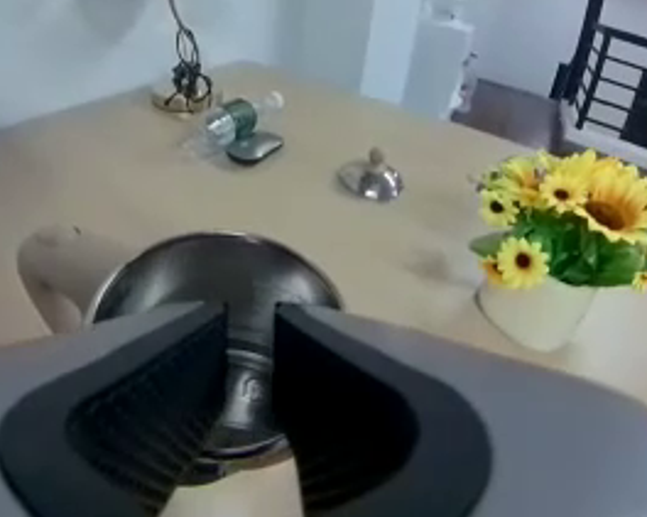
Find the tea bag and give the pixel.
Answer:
(253,385)

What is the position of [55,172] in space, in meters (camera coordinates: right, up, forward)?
(-0.375, 0.098, 0.430)

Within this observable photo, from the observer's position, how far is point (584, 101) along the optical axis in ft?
8.452

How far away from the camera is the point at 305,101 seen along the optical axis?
0.742 m

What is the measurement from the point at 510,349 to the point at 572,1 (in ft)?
18.683

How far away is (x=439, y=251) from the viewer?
45.0 centimetres

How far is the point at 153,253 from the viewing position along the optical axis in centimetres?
14.8

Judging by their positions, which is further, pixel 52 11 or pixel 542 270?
pixel 52 11

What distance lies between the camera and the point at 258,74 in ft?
2.764

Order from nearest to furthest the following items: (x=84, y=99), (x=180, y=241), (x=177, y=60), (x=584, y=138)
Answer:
(x=180, y=241)
(x=84, y=99)
(x=177, y=60)
(x=584, y=138)

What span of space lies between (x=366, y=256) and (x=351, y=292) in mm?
58

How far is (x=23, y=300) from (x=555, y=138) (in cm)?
355.9

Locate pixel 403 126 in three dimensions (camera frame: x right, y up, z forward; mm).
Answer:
(165, 253, 706)

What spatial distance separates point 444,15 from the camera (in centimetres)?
147.6

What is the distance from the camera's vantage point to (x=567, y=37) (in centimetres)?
404.3

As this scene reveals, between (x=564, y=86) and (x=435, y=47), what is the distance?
290.3cm

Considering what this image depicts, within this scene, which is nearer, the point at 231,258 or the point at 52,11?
the point at 231,258

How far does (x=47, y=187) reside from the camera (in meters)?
0.407
